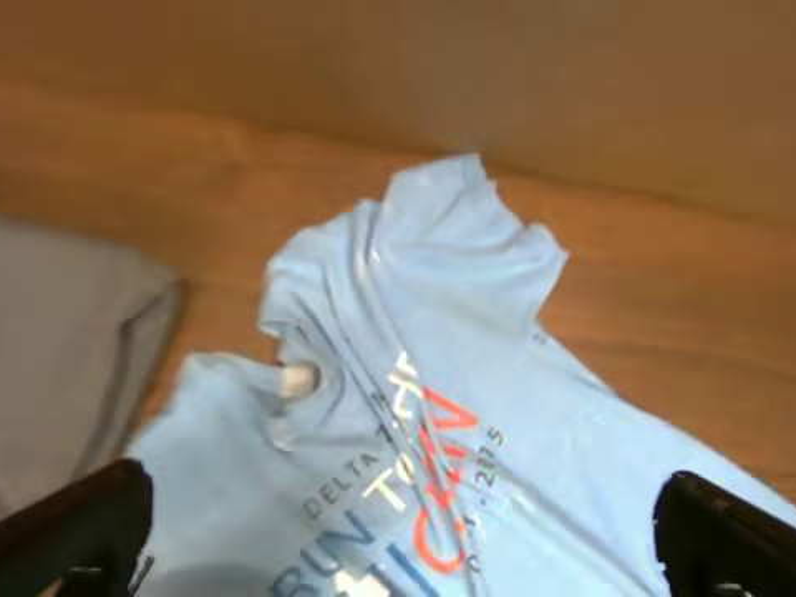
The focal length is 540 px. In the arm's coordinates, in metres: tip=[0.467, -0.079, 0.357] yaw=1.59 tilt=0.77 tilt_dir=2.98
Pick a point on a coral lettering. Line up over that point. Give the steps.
Coral lettering: pixel (431, 446)
Going straight down, the gripper lands at: (329, 472)
Error right in the image: about 0.084 m
Error up in the image: about 0.021 m
Image right, in the arm's axes = (cos(yaw), sin(yaw)) = (cos(1.59), sin(1.59)) = (-0.019, 1.000)
Image up, in the arm's axes = (-sin(yaw), cos(yaw)) = (-1.000, -0.019)
Move = error right * image right + error up * image up = 0.084 * (-0.019, 1.000) + 0.021 * (-1.000, -0.019) = (-0.023, 0.084) m
Goal = tip + move = (0.467, -0.079) + (-0.023, 0.084) = (0.444, 0.005) m
Distance to move = sqrt((-0.023)^2 + 0.084^2) = 0.087 m
Lined up before moving (within 0.02 m)? 0.087 >= 0.02, so no
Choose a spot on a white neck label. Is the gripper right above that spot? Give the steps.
White neck label: pixel (297, 382)
Going straight down, the gripper lands at: (329, 472)
Error right in the image: about -0.030 m
Error up in the image: about 0.072 m
Image right, in the arm's axes = (cos(yaw), sin(yaw)) = (cos(1.59), sin(1.59)) = (-0.019, 1.000)
Image up, in the arm's axes = (-sin(yaw), cos(yaw)) = (-1.000, -0.019)
Move = error right * image right + error up * image up = -0.030 * (-0.019, 1.000) + 0.072 * (-1.000, -0.019) = (-0.071, -0.031) m
Goal = tip + move = (0.467, -0.079) + (-0.071, -0.031) = (0.396, -0.110) m
Distance to move = sqrt((-0.071)^2 + (-0.031)^2) = 0.077 m
Lined up (within 0.02 m)? 0.077 >= 0.02, so no
